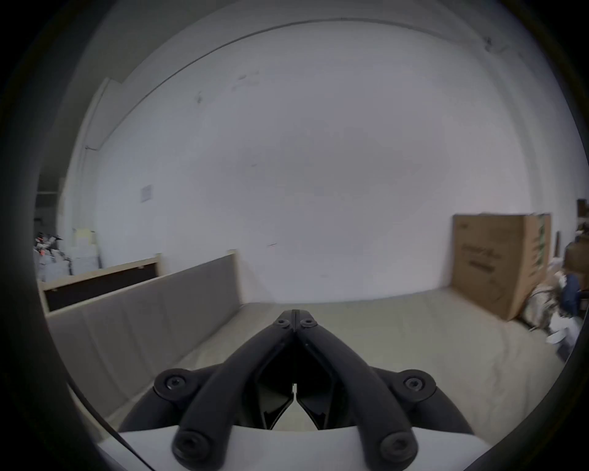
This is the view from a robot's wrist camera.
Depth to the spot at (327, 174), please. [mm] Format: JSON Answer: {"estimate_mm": 1004}
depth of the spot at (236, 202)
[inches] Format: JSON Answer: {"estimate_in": 45.0}
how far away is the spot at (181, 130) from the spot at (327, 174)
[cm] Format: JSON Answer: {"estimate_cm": 145.3}
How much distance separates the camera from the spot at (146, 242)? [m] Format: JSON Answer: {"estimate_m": 1.387}
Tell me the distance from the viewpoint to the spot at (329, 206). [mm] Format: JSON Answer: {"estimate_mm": 1020}
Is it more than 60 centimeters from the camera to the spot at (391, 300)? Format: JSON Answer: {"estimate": true}
